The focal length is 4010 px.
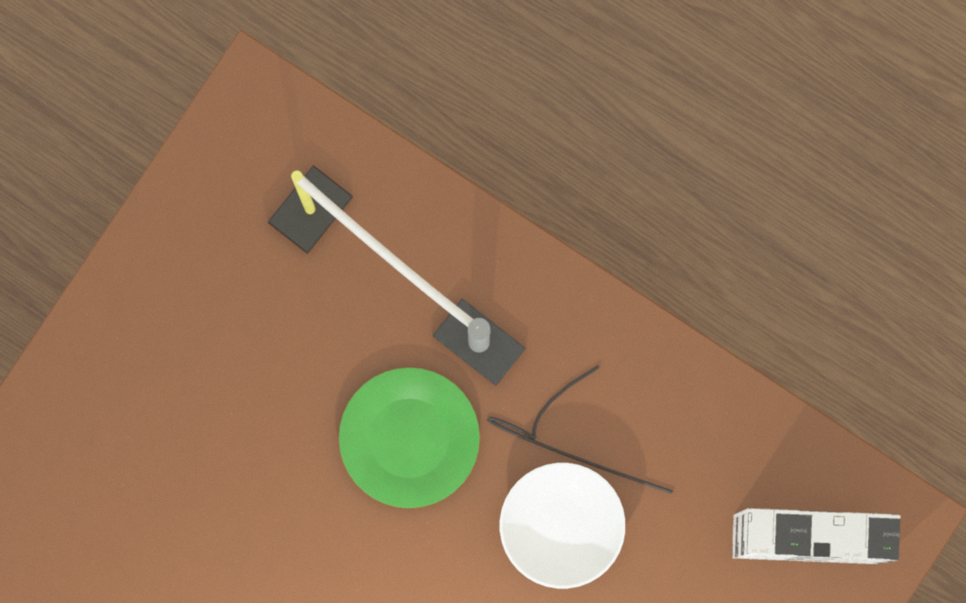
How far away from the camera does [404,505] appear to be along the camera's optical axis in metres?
5.298

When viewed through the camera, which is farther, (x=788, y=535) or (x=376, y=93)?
(x=376, y=93)

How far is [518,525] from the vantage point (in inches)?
208.61

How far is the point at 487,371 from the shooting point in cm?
531.4

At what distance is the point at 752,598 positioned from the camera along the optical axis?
5.305 m

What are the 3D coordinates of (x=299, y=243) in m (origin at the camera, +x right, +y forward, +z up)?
(-0.244, 5.327, 0.077)

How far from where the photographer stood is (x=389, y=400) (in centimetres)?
532.0

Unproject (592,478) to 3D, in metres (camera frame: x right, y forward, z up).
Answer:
(0.145, 5.285, -0.233)

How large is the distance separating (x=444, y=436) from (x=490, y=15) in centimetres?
115.5

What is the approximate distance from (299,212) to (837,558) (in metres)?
0.859

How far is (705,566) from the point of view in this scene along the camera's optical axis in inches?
208.98

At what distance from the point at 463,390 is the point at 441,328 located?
8.8cm

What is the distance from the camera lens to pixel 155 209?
17.539 ft

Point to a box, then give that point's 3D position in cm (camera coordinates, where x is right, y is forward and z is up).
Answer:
(816, 536), at (41.7, 502.1, -29.4)

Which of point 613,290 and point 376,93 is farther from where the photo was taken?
point 376,93

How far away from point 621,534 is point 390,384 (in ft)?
1.200

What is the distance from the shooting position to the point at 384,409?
5.321 m

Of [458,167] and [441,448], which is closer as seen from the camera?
[441,448]
